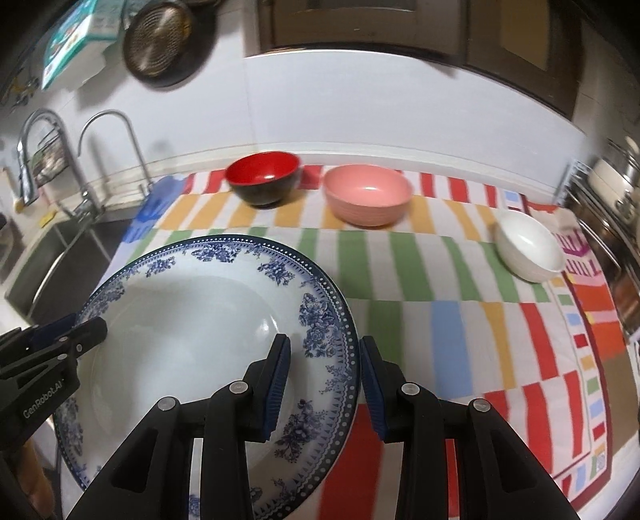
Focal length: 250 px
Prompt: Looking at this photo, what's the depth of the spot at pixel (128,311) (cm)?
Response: It's roughly 13.7 cm from the lens.

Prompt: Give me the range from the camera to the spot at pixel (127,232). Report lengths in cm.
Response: 33.9 cm from the camera.

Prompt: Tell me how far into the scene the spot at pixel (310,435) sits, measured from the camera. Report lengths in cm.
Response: Roughly 8.8 cm.

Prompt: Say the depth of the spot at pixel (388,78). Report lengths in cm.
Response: 28.9 cm, roughly.

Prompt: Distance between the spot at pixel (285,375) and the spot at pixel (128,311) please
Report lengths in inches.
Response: It comes to 5.2 in.

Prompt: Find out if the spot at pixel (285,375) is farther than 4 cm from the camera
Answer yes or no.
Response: yes

